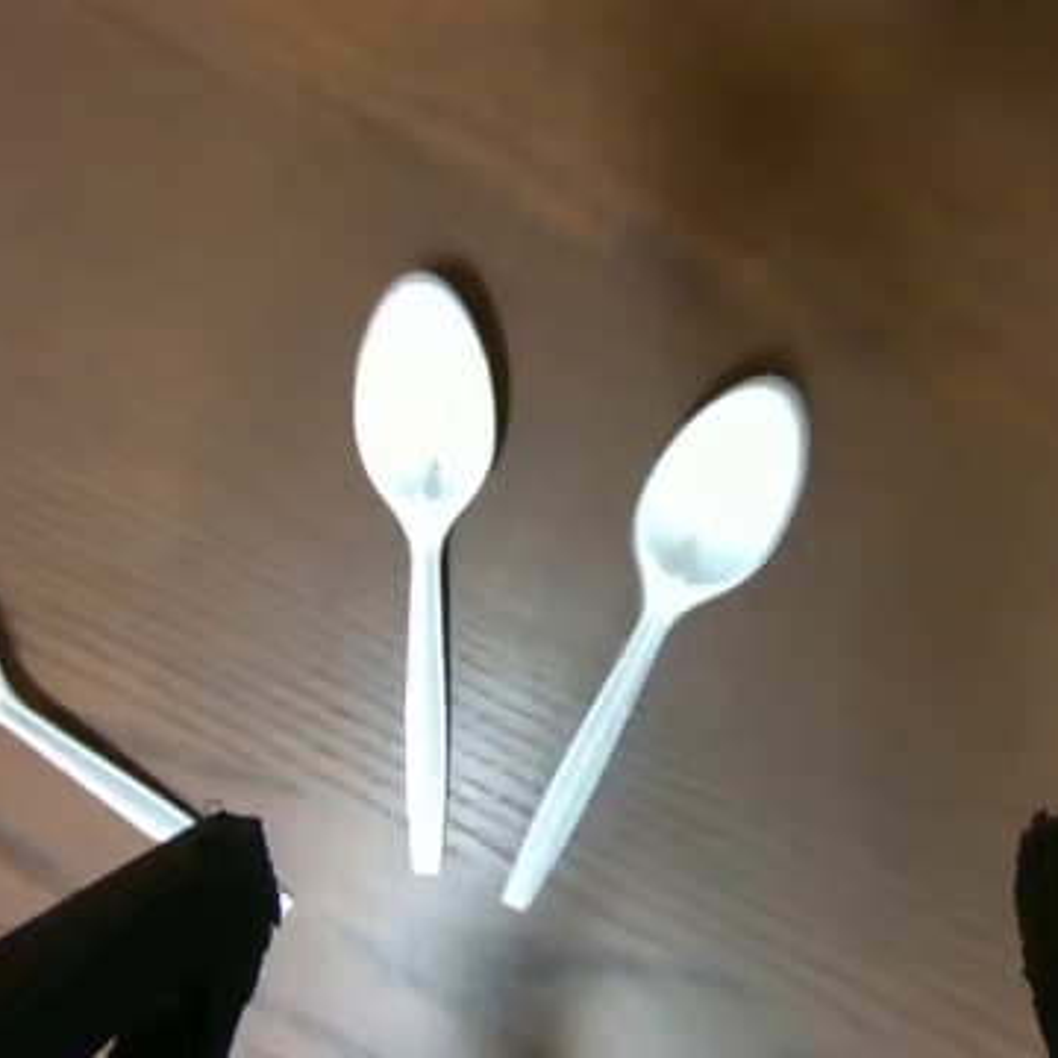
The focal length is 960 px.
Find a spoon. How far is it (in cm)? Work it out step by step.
Pixel: (721, 495)
Edges: (514, 908), (780, 378)
Size in pixels = √((780 - 514)² + (908 - 378)²) = 593 px
Physical size ≈ 17.2 cm
Depth = focal length · physical size / size in pixels = 960 · 17.2 / 593 = 27.8 cm
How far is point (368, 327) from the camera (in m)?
0.258
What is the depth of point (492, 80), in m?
0.249
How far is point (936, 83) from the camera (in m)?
0.246
